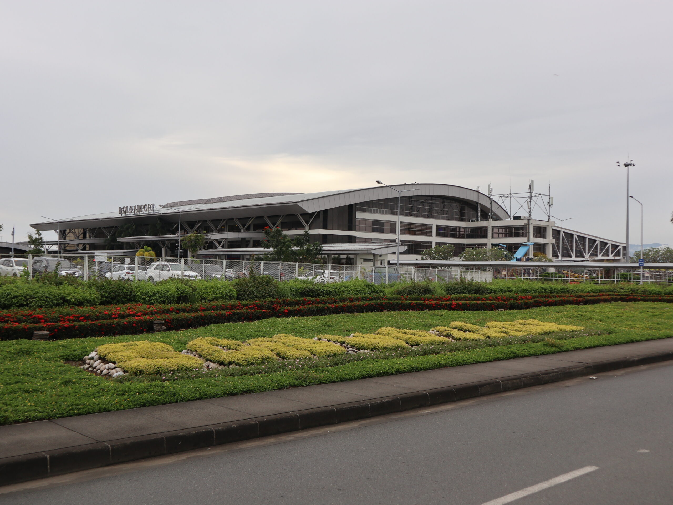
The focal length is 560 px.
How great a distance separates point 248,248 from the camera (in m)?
78.6

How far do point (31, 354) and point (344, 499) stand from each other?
7.99 metres

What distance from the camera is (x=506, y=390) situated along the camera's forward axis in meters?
9.66

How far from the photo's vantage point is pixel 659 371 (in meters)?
11.9

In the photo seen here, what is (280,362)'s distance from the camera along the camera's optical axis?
10.2 meters

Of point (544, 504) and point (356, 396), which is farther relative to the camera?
point (356, 396)

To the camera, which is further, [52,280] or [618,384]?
[52,280]

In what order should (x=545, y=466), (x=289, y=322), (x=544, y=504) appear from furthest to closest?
(x=289, y=322)
(x=545, y=466)
(x=544, y=504)

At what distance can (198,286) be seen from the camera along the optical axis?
69.9 feet

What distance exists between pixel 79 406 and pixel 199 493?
9.40 ft

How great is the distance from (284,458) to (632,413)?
5229 millimetres

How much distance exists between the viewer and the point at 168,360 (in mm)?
9523

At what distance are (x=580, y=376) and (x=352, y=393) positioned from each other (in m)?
5.46

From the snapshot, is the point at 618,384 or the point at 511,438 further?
the point at 618,384

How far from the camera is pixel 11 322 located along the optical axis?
12.9m

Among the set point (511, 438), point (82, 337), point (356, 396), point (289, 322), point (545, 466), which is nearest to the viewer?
point (545, 466)

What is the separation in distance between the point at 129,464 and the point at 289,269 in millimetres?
31099

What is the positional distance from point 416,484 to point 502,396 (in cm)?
460

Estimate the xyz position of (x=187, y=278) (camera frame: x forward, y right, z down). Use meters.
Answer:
(22.59, -6.02, 1.07)

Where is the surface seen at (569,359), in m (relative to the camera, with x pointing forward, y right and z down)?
(12.21, 5.07, 2.32)

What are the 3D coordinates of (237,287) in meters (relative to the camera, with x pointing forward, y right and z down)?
(21.58, -3.80, 1.35)

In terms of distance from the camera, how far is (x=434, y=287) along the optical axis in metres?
28.8

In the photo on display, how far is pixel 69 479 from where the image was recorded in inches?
208
